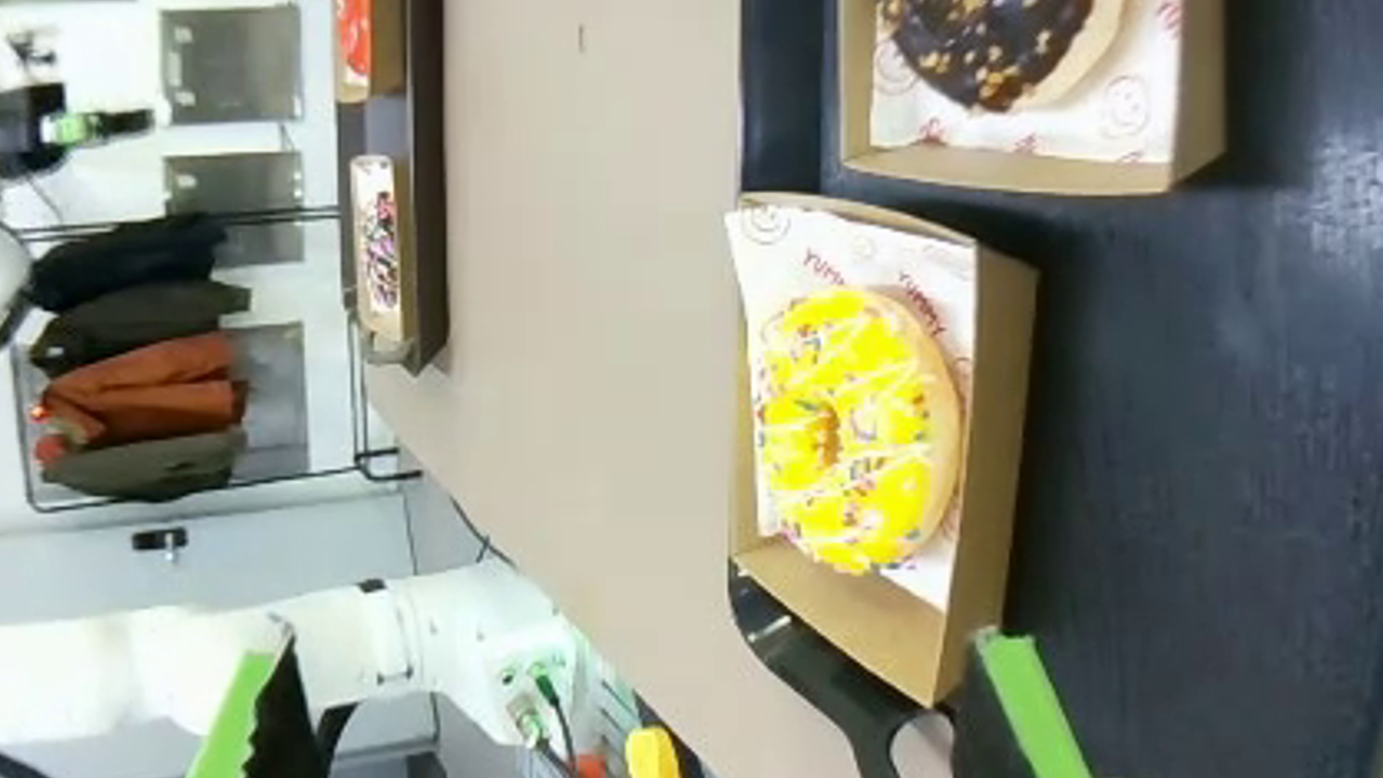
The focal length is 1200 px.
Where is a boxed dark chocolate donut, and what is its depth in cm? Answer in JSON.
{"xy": [1027, 31], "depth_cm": 28.9}
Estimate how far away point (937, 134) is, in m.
0.342
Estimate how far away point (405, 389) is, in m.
1.063
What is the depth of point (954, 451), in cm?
34.5
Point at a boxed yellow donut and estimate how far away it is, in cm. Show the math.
Pixel: (888, 326)
Edges: (849, 654), (883, 212)
Size in the image = √((883 − 849)² + (654 − 212)²) = 443 px
Physical size ≈ 14.8 cm
Depth = focal length × physical size ÷ size in the image = 1200 × 14.8 ÷ 443 = 40.1 cm
